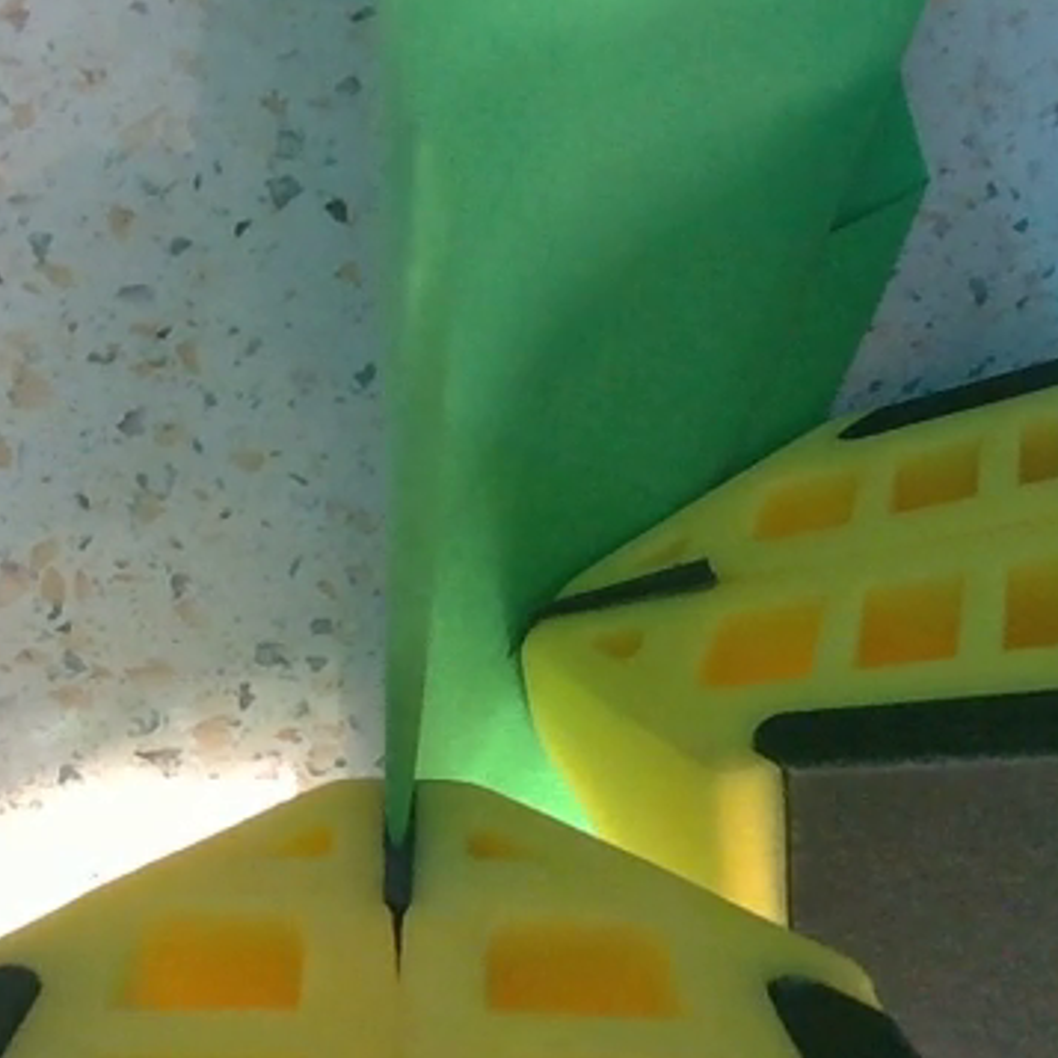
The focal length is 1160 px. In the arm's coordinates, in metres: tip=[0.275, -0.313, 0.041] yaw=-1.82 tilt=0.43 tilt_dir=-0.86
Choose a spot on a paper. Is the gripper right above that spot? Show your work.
Paper: at (623, 158)
Where the gripper would land: (330, 715)
Offset right in the picture ≈ 0.027 m
Offset up in the picture ≈ 0.057 m
Picture right, in the arm's axes = (cos(yaw), sin(yaw)) = (cos(-1.82), sin(-1.82)) = (-0.247, -0.969)
Picture up, in the arm's axes = (-sin(yaw), cos(yaw)) = (0.969, -0.247)
Move = offset right × picture right + offset up × picture up = 0.027 × (-0.247, -0.969) + 0.057 × (0.969, -0.247) = (0.049, -0.040) m
Target = tip + move = (0.275, -0.313) + (0.049, -0.040) = (0.324, -0.353) m
Length of the move = √(0.049² + (-0.040)²) = 0.063 m
Lined up (within 0.02 m)? 0.063 ≥ 0.02, so no
